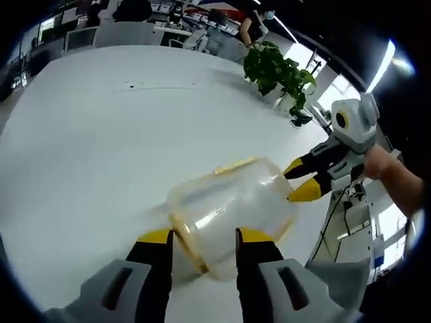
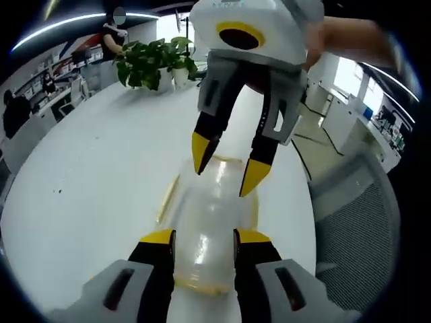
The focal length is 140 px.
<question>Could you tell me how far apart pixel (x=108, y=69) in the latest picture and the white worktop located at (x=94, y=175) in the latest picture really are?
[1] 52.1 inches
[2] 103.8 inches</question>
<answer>[1]</answer>
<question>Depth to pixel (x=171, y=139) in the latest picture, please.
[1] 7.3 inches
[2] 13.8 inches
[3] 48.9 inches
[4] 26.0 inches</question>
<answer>[2]</answer>
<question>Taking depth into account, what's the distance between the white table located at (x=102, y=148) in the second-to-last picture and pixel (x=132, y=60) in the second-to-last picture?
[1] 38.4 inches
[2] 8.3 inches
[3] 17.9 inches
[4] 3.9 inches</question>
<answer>[3]</answer>
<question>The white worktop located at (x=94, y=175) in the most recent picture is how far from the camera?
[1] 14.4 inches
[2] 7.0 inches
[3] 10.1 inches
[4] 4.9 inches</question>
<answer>[3]</answer>
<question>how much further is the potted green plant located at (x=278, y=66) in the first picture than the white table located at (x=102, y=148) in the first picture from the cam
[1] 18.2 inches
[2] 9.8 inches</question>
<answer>[2]</answer>
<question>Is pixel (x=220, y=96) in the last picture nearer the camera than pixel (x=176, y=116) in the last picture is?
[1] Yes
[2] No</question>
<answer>[1]</answer>
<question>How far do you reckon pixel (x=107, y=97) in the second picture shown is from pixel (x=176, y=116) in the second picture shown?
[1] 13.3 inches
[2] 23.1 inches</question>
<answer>[2]</answer>
